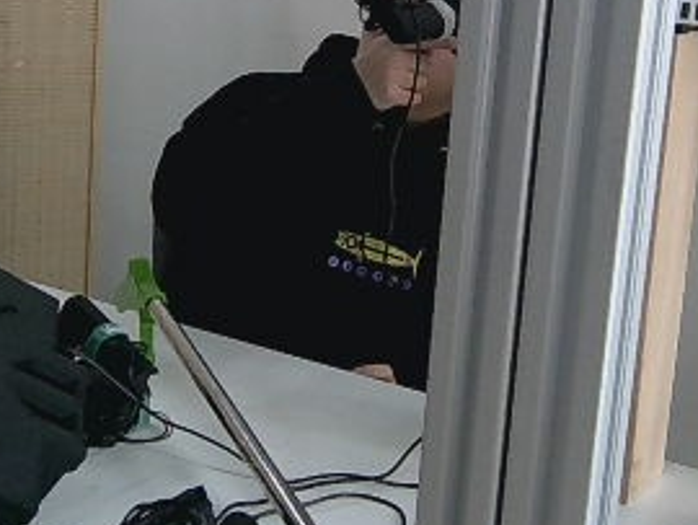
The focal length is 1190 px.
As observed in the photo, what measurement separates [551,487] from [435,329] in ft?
0.21

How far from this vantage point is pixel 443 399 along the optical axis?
40.8cm

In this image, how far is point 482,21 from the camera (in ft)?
1.24

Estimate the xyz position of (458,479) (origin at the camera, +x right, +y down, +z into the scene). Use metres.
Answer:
(0.037, 0.074, 0.415)

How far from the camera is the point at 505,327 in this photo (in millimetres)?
391

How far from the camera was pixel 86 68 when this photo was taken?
2.50 meters

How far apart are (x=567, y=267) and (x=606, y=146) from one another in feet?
0.14

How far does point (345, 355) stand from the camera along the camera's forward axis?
1.40 m

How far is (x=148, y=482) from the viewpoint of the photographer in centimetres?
99.4

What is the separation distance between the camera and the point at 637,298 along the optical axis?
38.9cm

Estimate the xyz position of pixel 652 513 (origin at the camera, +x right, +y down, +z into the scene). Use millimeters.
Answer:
(251, 207, 1020)

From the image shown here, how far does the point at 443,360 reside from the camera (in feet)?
1.33

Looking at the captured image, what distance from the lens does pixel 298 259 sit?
139.2 cm

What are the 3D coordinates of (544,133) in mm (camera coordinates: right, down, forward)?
(61, -40, 373)

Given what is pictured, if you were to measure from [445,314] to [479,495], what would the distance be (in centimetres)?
6.1
